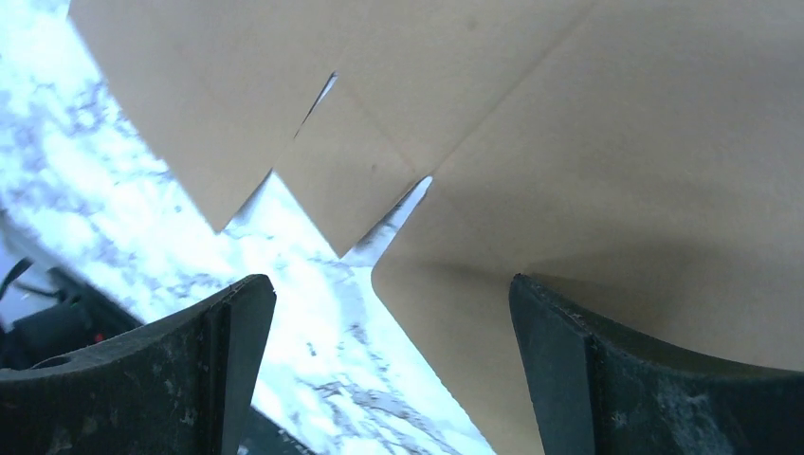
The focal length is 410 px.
Can you tell me the distance from the gripper's fingers to the cardboard at (595, 118), in millimetres? Roughly is fine. Digits only.
=> 85
